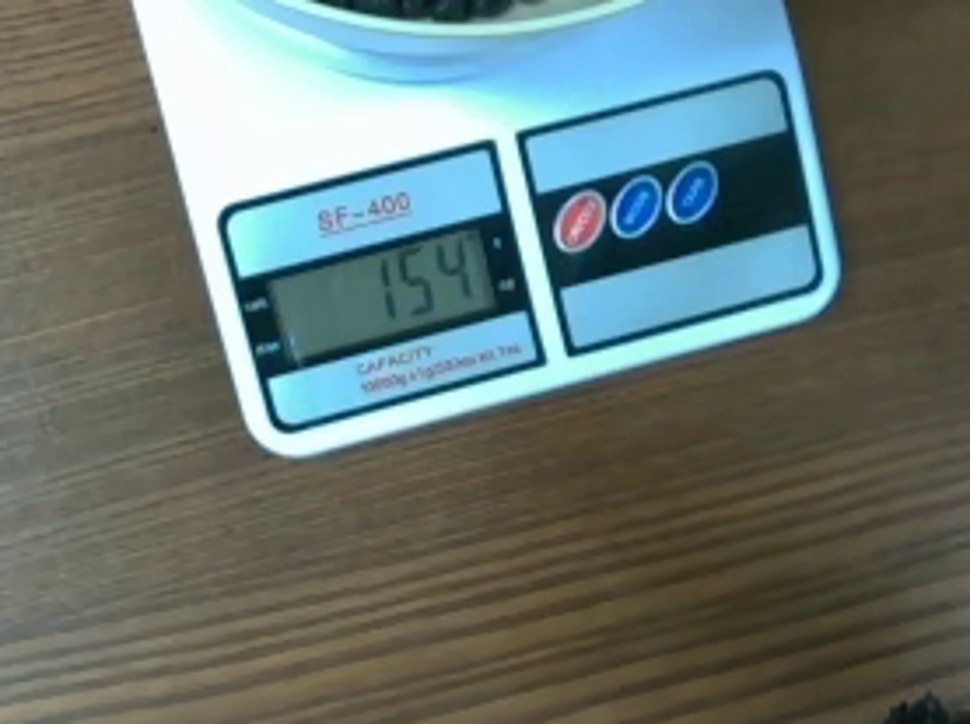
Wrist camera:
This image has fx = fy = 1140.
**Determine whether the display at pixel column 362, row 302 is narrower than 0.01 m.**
No.

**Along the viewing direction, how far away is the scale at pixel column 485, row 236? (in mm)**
272 mm.

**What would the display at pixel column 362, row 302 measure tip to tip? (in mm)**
50 mm.

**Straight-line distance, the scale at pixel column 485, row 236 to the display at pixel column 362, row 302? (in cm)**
3.3 cm.

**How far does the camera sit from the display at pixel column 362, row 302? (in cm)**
27.0 cm.

